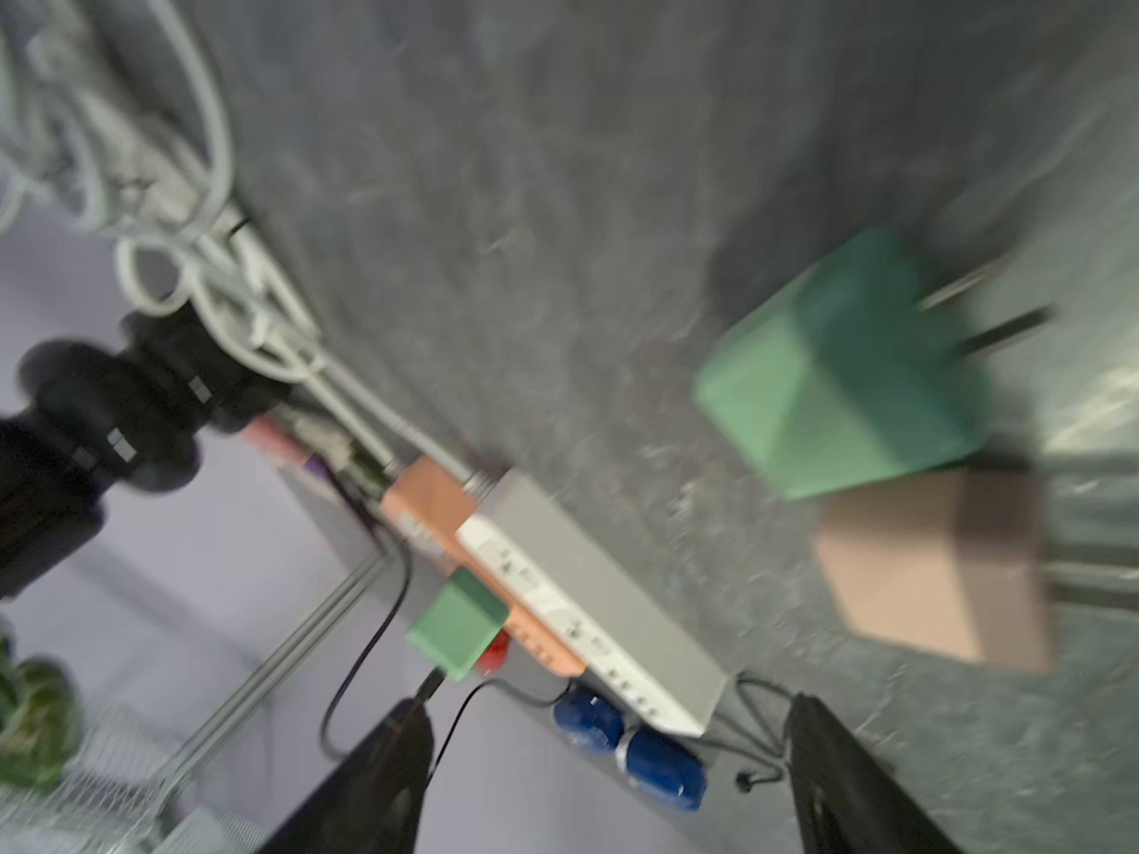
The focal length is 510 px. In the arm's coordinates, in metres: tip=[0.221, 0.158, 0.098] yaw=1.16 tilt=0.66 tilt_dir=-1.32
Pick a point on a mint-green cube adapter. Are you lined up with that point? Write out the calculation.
Mint-green cube adapter: at (454, 632)
Spot straight below the gripper: (775, 413)
Offset right in the image ≈ -0.120 m
Offset up in the image ≈ -0.175 m
Image right, in the arm's axes = (cos(yaw), sin(yaw)) = (cos(1.16), sin(1.16)) = (0.399, 0.917)
Image up, in the arm's axes = (-sin(yaw), cos(yaw)) = (-0.917, 0.399)
Move = offset right × image right + offset up × image up = -0.120 × (0.399, 0.917) + (-0.175) × (-0.917, 0.399) = (0.113, -0.180) m
Target = tip + move = (0.221, 0.158) + (0.113, -0.180) = (0.334, -0.022) m
Length of the move = √(0.113² + (-0.180)²) = 0.213 m
Lined up (within 0.02 m)? 0.213 ≥ 0.02, so no
